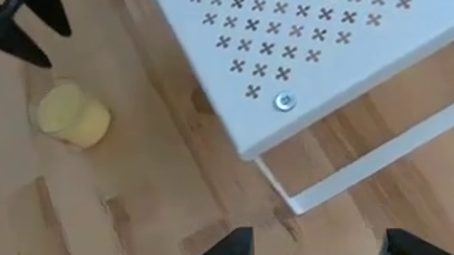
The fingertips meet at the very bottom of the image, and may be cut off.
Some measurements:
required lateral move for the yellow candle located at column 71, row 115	left
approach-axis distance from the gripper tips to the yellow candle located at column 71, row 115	26.4 centimeters
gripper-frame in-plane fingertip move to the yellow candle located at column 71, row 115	18.0 centimeters to the left; 3.5 centimeters down
